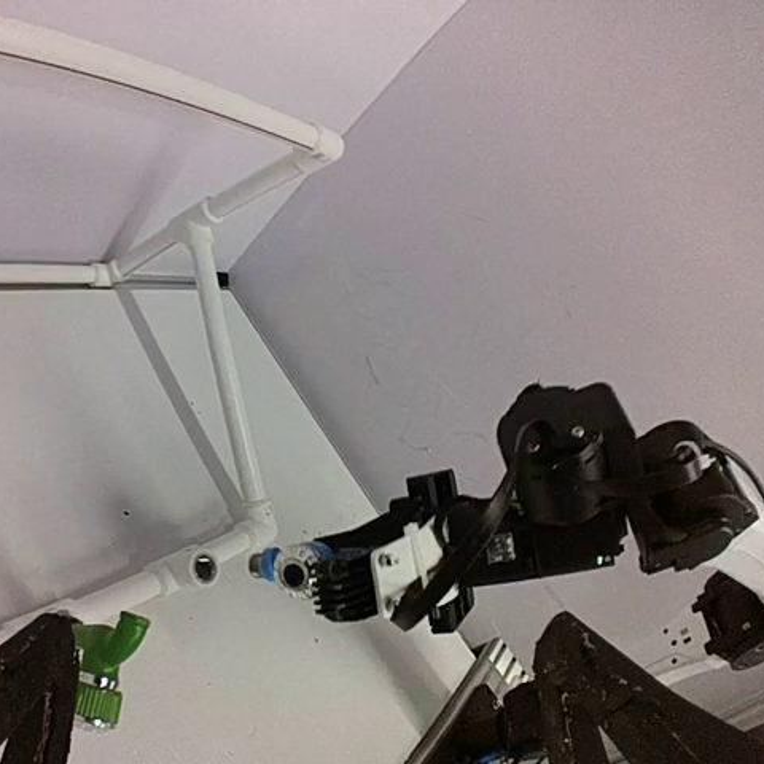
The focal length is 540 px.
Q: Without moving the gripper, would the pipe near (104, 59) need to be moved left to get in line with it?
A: No.
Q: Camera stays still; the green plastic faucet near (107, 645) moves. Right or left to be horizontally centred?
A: Right.
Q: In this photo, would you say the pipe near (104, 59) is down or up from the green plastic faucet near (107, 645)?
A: Up.
